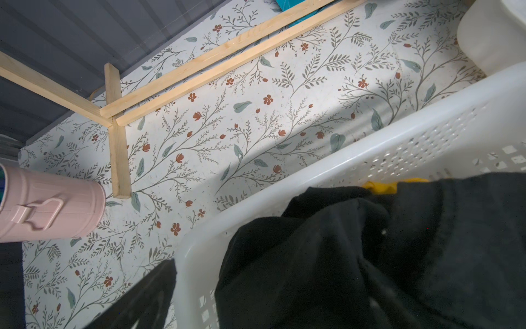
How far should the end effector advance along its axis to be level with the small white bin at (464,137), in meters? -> 0.114 m
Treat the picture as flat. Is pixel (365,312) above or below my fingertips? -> Below
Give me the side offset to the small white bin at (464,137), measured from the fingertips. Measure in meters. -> Right by 0.203 m
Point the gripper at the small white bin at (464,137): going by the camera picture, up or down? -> Up
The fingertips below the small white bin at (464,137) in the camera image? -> Yes
